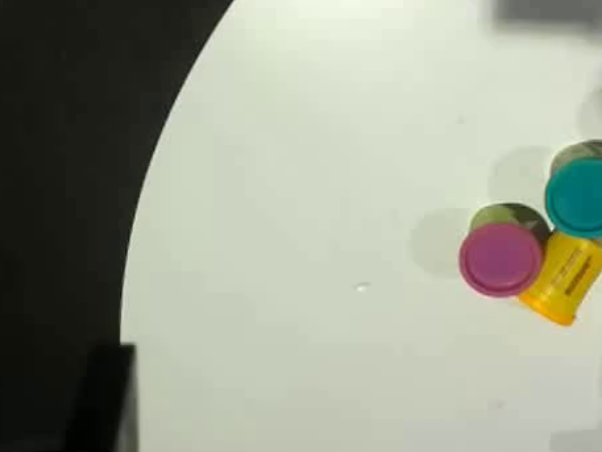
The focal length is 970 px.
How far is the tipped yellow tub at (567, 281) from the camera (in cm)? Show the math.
Actual size ≈ 5.7 cm
Edges: (540, 316), (585, 238)
Apparent size = √((585 − 540)² + (316 − 238)²) = 90 px
Depth = focal length × actual size ÷ apparent size = 970 × 5.7 ÷ 90 = 61.4 cm
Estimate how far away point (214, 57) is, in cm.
66.8
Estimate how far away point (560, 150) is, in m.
0.634
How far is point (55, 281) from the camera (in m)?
1.730
